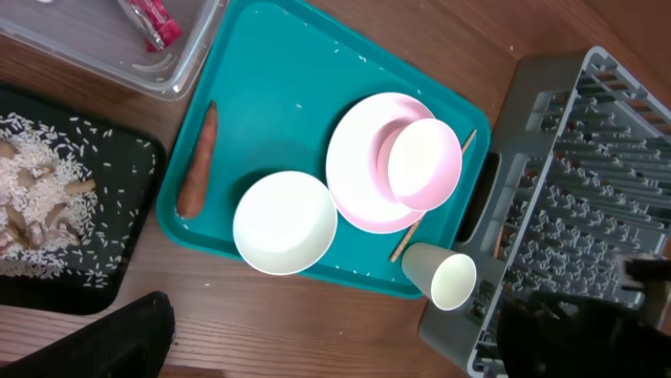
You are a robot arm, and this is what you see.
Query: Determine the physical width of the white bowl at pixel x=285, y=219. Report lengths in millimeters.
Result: 118 millimeters wide.
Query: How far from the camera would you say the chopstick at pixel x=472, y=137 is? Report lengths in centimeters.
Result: 52.6 centimeters.
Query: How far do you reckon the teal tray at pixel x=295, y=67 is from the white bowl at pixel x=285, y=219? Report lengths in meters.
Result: 0.180 meters
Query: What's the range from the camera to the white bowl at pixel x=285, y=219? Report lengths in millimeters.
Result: Its depth is about 407 millimeters.
